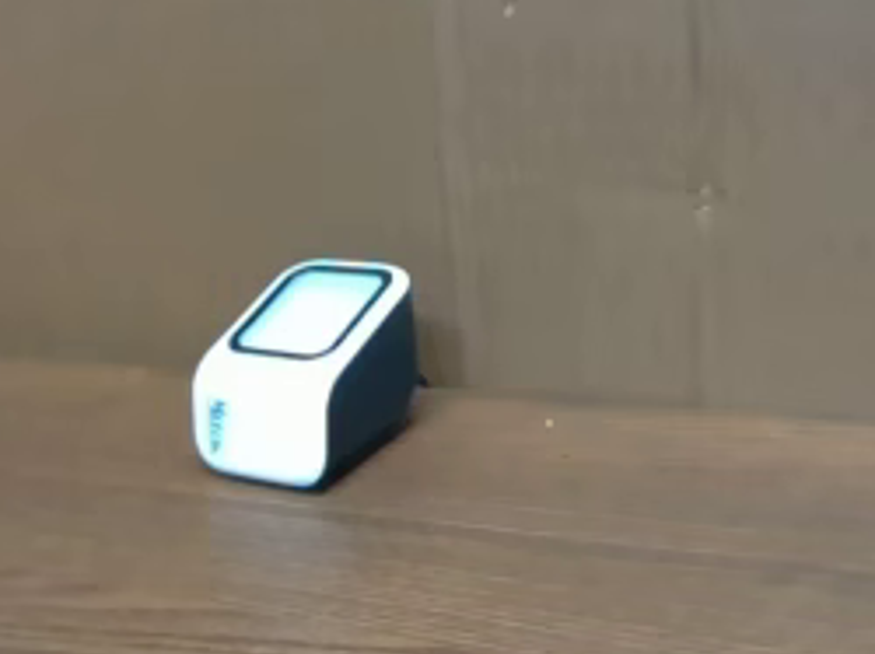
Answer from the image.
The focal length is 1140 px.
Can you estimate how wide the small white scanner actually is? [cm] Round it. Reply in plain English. 12 cm
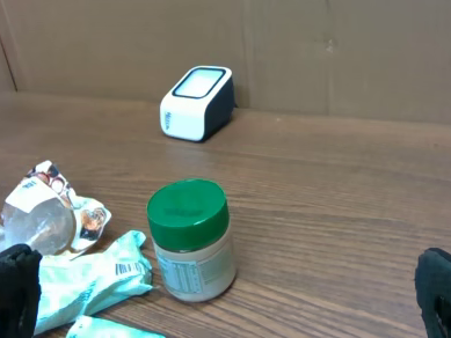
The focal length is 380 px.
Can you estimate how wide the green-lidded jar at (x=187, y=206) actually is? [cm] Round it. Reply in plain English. 6 cm
